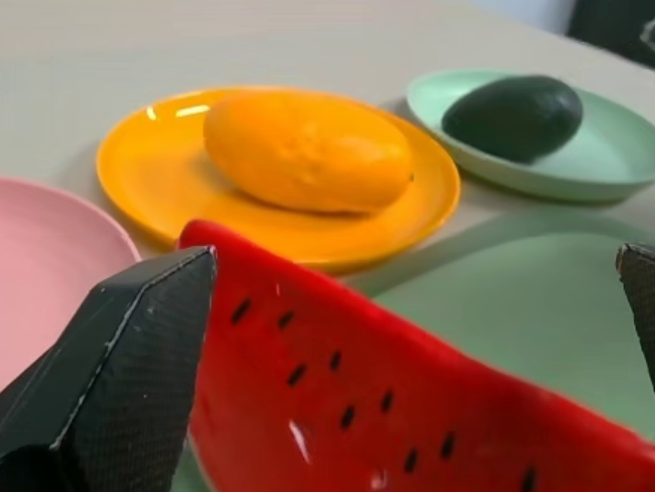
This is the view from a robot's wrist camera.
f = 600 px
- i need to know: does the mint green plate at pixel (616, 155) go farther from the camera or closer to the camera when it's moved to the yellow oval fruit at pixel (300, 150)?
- Closer
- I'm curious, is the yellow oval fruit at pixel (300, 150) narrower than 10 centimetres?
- Yes
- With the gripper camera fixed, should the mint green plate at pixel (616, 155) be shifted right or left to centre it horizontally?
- Left
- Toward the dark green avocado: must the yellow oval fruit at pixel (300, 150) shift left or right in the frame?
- Right
